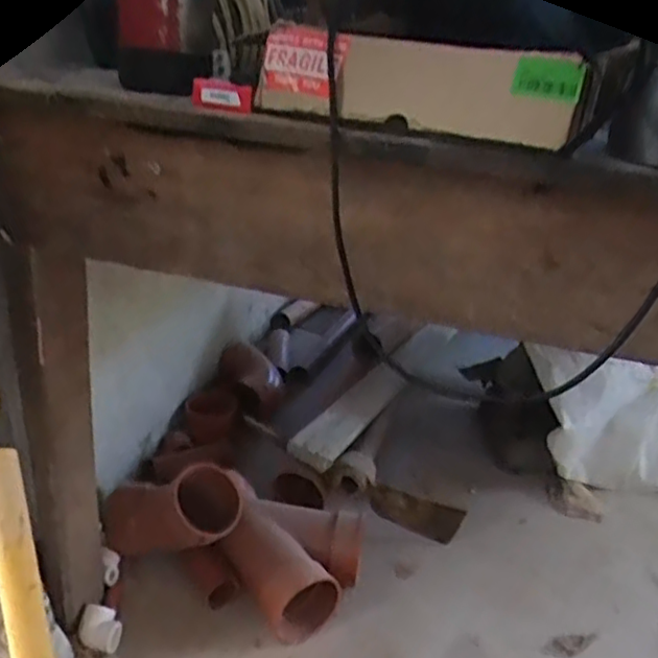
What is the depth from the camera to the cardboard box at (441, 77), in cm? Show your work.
Edge pixels: (261, 63), (579, 107)
Physical span across the line of sight: about 26.3 cm
Span in the image = sqrt((579 - 261)^2 + (107 - 63)^2) = 321 px
Focal length: about 690 px
Distance from the camera = focal length * physical span / span in the image = 690 * 26.3 / 321 = 56.5 cm
